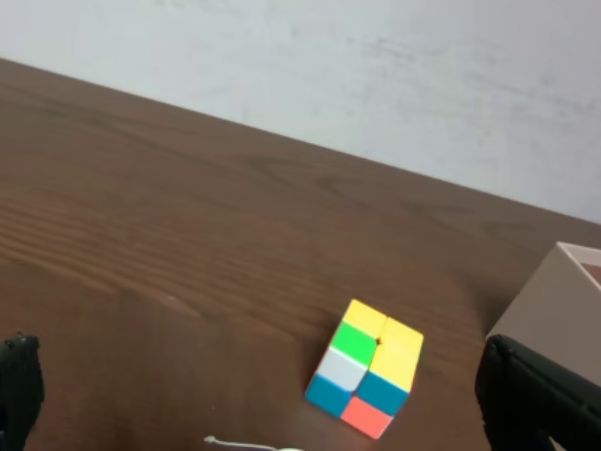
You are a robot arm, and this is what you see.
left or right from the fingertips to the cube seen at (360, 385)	right
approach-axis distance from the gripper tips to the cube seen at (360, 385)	4.6 in
